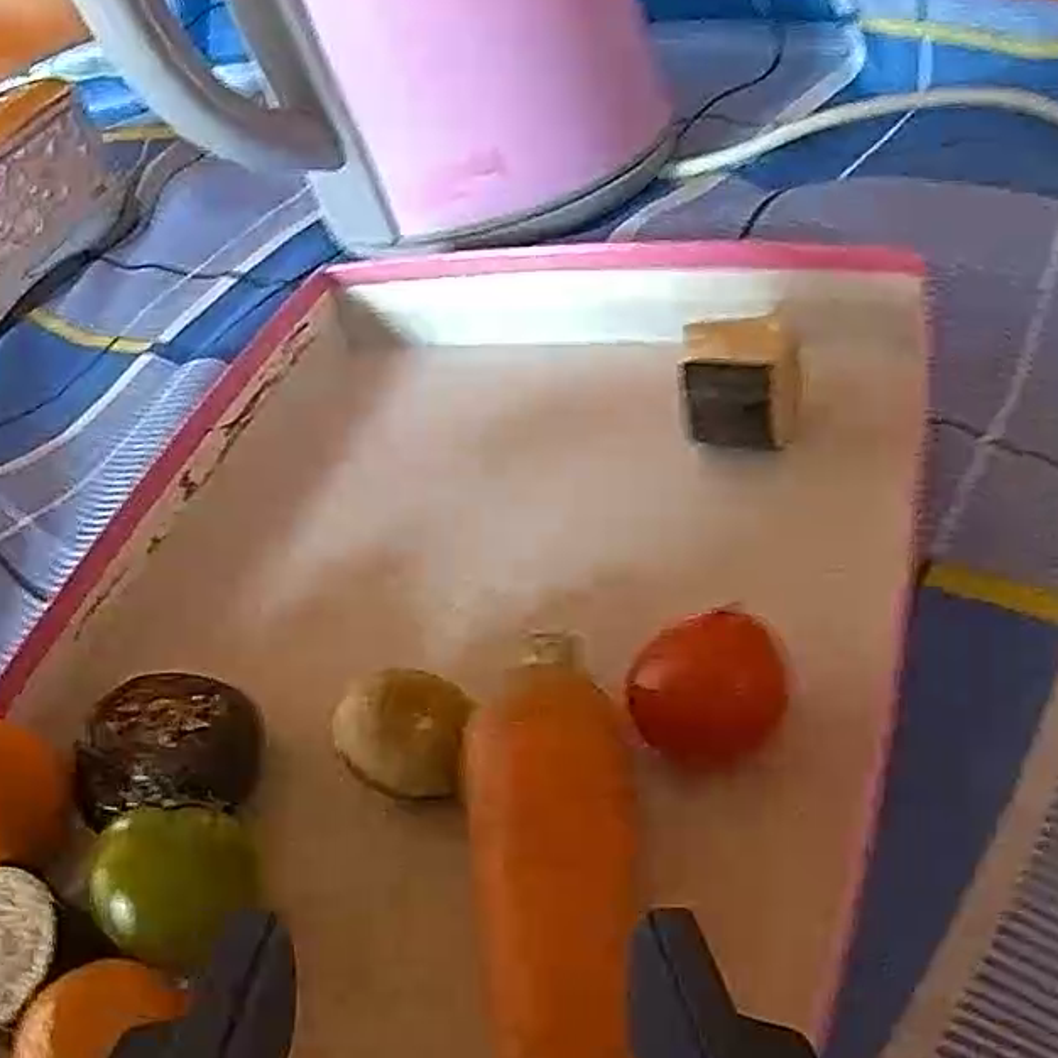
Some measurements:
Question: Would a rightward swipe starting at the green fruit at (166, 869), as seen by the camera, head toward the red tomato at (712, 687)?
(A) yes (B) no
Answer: (A)

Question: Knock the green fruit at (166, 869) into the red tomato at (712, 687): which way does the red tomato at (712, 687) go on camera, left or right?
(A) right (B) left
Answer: (A)

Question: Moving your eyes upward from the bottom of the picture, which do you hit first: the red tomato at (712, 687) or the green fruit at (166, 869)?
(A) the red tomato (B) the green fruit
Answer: (B)

